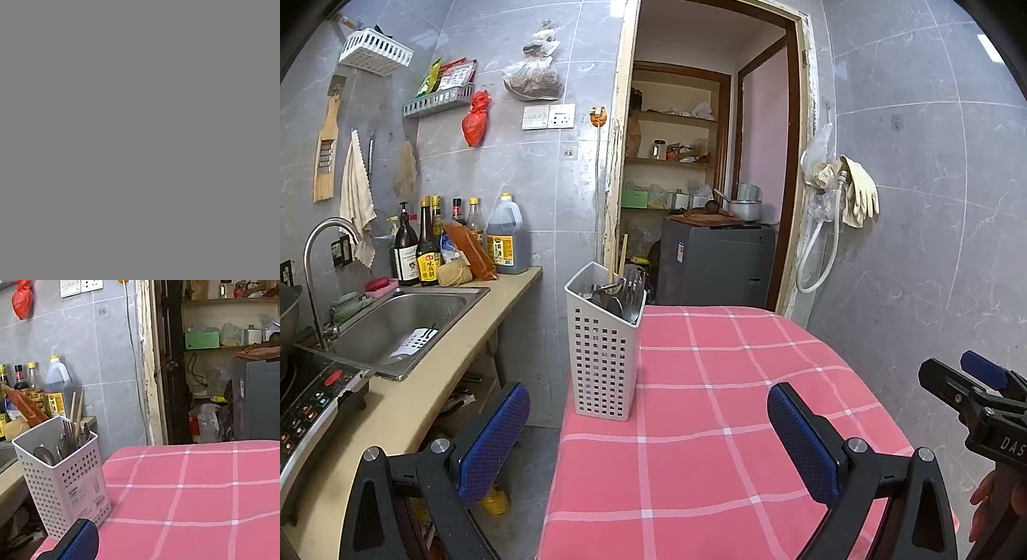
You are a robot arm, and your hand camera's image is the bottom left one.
The distance between the camera and the caddy at (65, 476) comes out to 371 mm.
Going straight from the caddy at (65, 476) to the spot at (106, 445) covers 732 mm.
The spot at (247, 284) has a depth from the camera of 1933 mm.
Straight-line distance, the spot at (5, 326) to the spot at (247, 284): 1760 mm.
Measured from the camera, the spot at (236, 414) is 1610 mm away.
